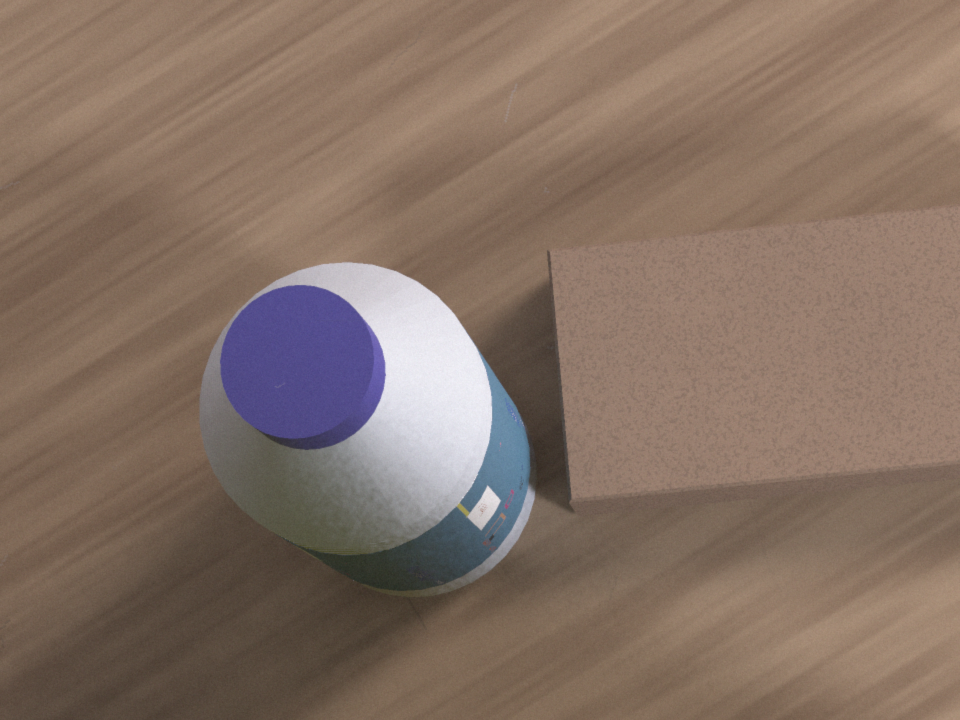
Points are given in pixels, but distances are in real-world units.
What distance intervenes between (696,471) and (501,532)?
4.8cm

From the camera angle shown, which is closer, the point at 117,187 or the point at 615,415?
the point at 615,415

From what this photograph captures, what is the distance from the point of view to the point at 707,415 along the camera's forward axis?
0.567m

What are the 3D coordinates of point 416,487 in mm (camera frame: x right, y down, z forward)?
(-13, 26, 490)

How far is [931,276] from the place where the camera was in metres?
0.566

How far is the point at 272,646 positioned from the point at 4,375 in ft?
0.328

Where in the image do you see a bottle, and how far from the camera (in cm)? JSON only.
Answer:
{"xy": [368, 430], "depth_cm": 47.5}

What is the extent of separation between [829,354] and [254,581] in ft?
0.501

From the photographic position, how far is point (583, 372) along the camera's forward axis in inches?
22.55

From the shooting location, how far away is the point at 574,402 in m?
0.572

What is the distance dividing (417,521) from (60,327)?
161 millimetres

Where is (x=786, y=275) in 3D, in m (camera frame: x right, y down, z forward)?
(0.073, -0.020, 0.571)

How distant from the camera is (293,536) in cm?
49.7

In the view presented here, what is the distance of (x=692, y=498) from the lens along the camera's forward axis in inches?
22.70

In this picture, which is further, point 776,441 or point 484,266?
point 484,266

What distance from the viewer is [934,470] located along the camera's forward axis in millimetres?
564

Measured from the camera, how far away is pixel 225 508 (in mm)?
603

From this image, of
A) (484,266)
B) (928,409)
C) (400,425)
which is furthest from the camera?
(484,266)
